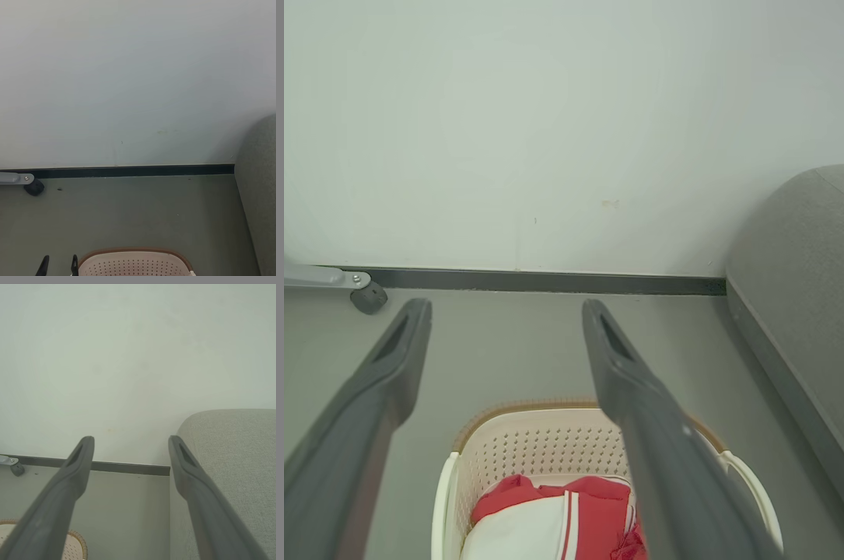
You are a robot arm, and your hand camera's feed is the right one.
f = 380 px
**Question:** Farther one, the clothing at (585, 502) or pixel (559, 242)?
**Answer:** Pixel (559, 242).

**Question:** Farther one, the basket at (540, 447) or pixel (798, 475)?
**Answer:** Pixel (798, 475).

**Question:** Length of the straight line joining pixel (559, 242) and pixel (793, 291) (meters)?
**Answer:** 0.367 meters.

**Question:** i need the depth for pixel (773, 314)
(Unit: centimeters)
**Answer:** 61.2 centimeters.

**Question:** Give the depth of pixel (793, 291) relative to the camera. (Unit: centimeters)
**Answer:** 58.4 centimeters.

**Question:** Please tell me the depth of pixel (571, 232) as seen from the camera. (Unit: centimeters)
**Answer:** 69.6 centimeters.

